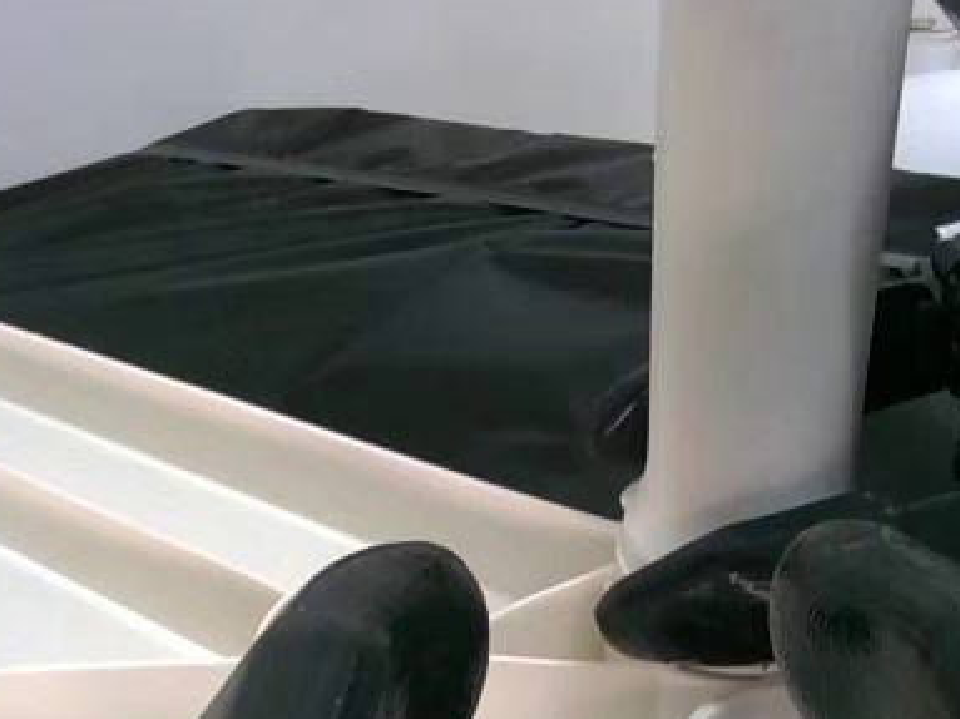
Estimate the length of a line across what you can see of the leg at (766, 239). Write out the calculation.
Actual span ≈ 3.2 cm
Endpoints: (653, 232), (878, 247)
Span in pixels = √((878 − 653)² + (247 − 232)²) = 225 px
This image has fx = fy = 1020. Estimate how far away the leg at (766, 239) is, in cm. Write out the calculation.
Distance = focal length × actual span ÷ span in pixels = 1020 × 3.2 ÷ 225 = 14.5 cm
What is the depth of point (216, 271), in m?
0.389
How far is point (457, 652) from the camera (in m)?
0.093
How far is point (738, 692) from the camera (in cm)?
16.8
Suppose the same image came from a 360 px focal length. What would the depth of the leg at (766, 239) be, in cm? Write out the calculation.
Distance = focal length × actual span ÷ span in pixels = 360 × 3.2 ÷ 225 = 5.1 cm
